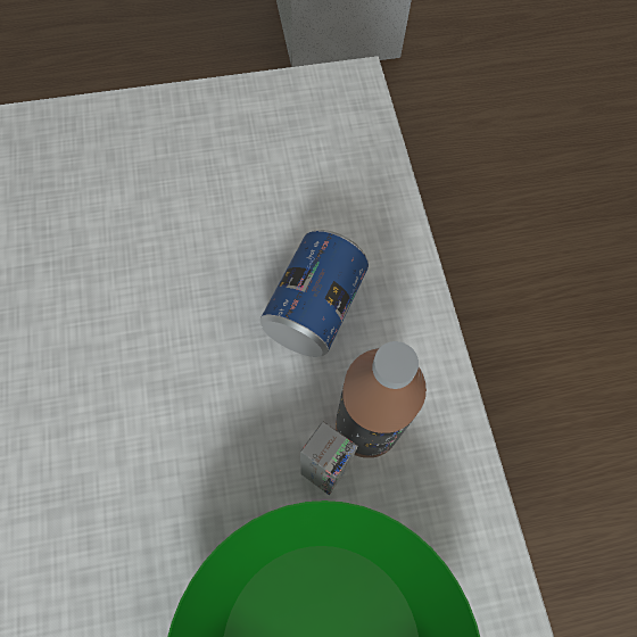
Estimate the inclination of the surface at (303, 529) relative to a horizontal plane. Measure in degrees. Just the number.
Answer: 70
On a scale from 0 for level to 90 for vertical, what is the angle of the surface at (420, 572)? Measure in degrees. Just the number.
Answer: 71
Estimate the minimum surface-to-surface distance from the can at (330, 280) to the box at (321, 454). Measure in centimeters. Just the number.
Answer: 8.6
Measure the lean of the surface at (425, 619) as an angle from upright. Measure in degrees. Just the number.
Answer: 22
